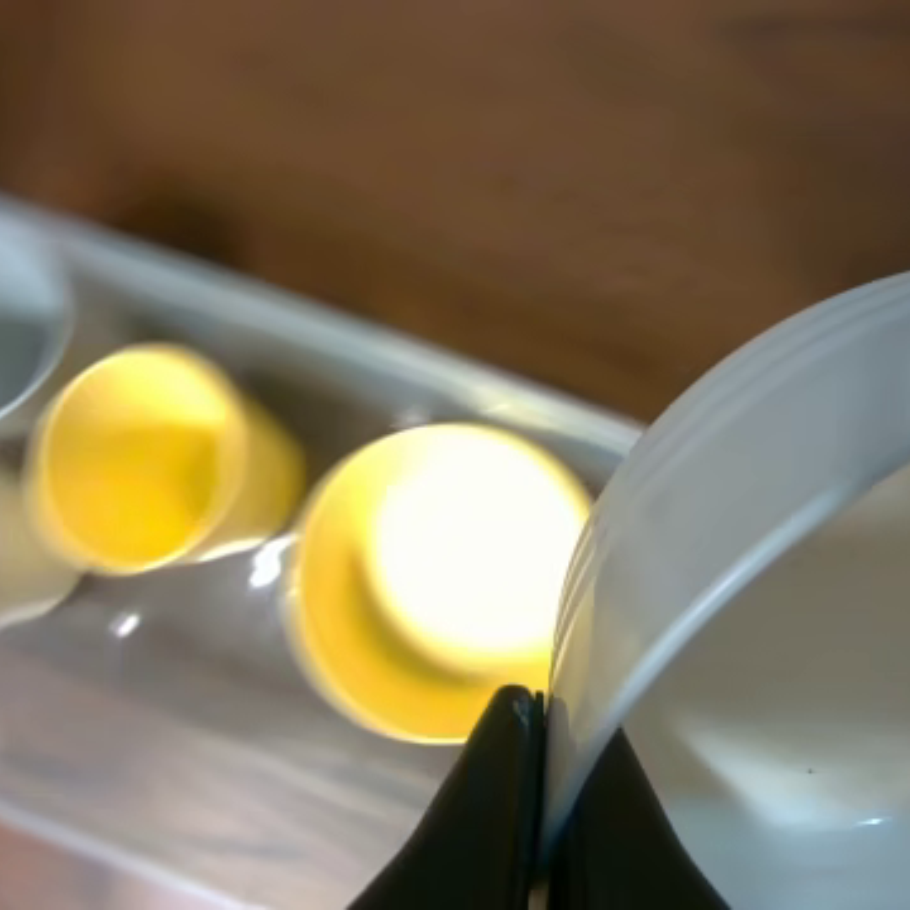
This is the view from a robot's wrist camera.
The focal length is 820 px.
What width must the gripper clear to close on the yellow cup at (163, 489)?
7.9 centimetres
